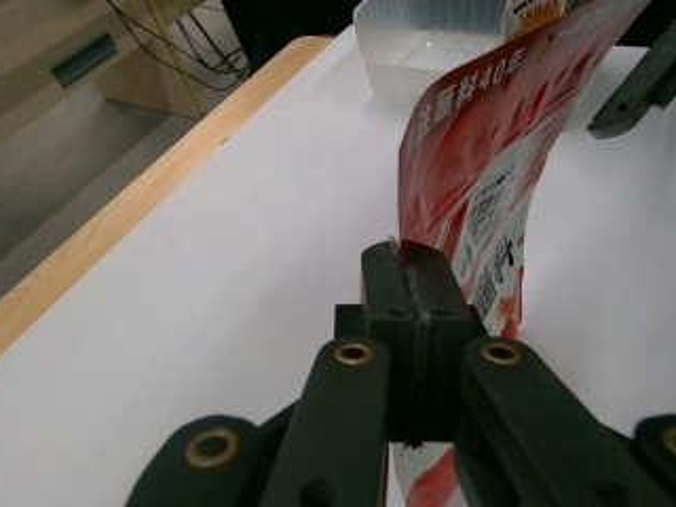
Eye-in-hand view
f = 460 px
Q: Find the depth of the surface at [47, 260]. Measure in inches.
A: 18.4
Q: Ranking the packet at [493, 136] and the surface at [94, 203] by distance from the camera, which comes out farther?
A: surface at [94, 203]
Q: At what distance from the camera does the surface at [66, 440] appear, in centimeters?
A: 31.5
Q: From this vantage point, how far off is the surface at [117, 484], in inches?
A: 11.3
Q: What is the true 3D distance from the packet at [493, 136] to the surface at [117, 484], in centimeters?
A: 30.1
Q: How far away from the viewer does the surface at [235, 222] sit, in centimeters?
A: 42.0
